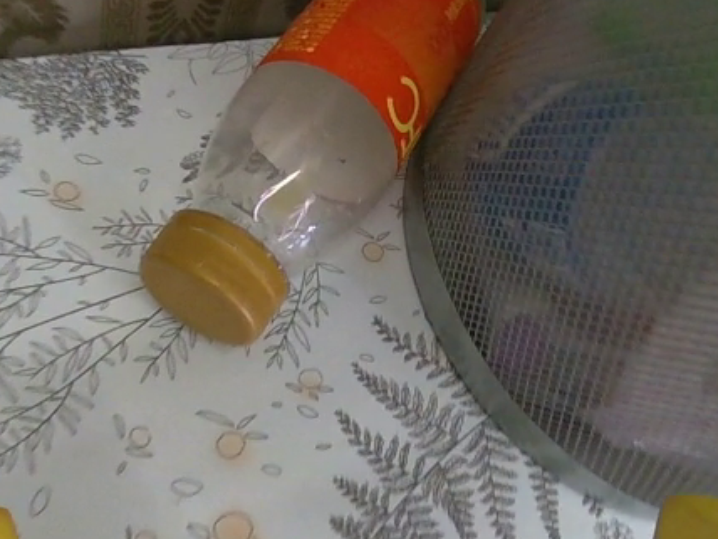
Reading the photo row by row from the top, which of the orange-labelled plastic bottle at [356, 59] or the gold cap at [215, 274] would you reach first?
The orange-labelled plastic bottle.
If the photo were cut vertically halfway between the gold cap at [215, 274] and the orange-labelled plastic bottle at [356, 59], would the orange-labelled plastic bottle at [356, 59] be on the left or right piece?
Right.
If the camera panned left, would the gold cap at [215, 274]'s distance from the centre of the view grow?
No.
